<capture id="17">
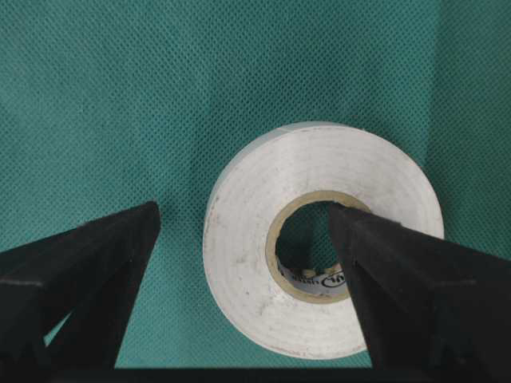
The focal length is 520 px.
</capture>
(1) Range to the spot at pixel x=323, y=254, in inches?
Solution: 7.2 in
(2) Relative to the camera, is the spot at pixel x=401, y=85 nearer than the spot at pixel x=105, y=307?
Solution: No
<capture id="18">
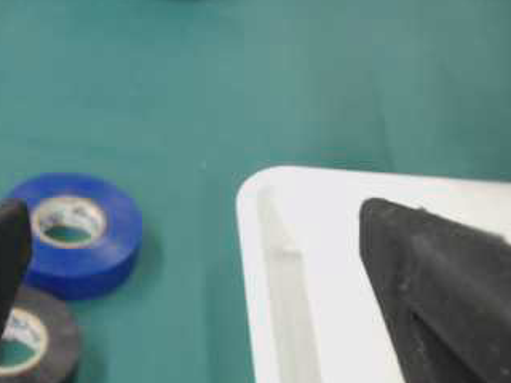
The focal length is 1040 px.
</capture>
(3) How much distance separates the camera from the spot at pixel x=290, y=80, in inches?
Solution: 26.5 in
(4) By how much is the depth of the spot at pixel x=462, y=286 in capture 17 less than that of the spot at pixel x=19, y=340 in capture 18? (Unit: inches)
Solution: 15.0 in
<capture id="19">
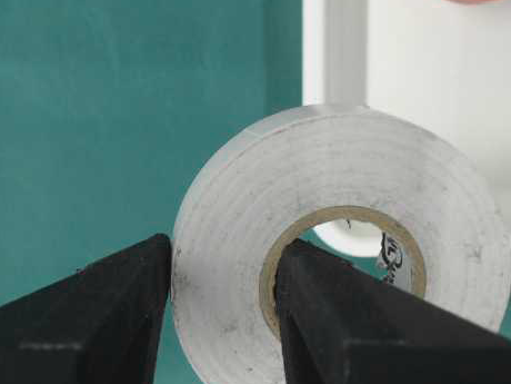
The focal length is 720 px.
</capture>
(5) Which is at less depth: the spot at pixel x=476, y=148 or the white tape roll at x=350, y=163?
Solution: The white tape roll at x=350, y=163
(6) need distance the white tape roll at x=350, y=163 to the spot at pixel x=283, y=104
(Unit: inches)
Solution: 9.3 in
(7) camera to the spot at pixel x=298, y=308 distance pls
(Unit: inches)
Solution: 4.7 in
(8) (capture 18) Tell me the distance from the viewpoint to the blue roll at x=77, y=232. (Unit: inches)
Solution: 20.6 in
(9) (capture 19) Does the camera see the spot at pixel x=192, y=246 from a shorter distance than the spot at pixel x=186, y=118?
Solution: Yes
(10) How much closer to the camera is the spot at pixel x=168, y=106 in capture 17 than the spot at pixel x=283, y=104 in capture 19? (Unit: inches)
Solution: 8.0 in
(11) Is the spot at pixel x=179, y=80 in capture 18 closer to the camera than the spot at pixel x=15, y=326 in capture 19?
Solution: No
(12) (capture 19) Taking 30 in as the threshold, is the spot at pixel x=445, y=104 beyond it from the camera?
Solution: No
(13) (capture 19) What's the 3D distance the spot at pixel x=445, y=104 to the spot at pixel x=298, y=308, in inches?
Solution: 11.3 in
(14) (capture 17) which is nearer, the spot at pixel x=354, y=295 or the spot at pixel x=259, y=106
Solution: The spot at pixel x=354, y=295
